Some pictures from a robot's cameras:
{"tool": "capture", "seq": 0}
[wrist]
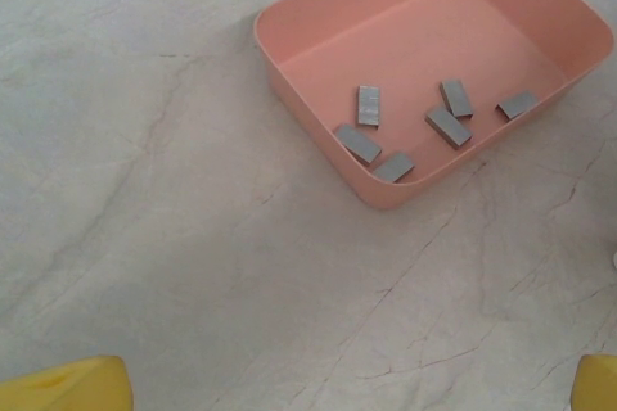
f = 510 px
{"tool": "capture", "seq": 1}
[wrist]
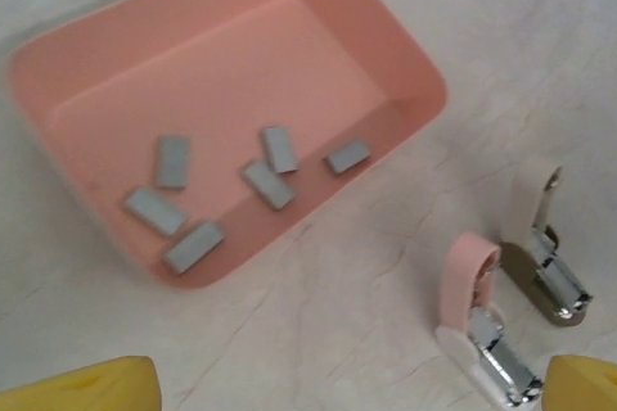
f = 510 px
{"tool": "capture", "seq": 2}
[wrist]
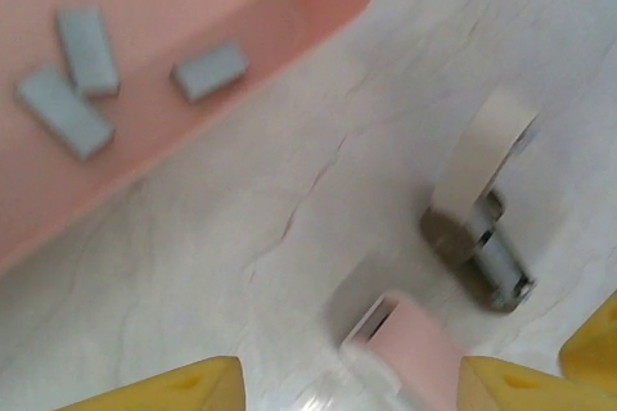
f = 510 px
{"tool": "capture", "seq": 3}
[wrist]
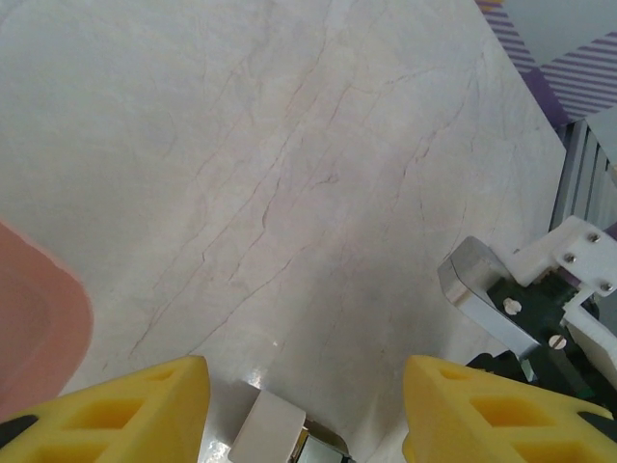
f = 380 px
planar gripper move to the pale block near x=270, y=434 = 1 cm left, 7 cm down.
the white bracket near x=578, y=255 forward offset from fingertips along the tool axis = 4 cm.
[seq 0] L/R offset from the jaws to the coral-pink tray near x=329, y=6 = 1 cm left.
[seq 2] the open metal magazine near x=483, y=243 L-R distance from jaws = 6 cm right.
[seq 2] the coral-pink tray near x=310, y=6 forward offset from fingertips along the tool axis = 14 cm.
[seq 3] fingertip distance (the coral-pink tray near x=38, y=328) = 10 cm.
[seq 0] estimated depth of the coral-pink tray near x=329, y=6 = 30 cm.
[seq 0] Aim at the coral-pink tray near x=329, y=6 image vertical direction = Up.
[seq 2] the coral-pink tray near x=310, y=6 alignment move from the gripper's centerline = 1 cm left, 5 cm up.
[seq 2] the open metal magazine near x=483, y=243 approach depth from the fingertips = 11 cm.
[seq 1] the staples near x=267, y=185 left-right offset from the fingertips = 4 cm left.
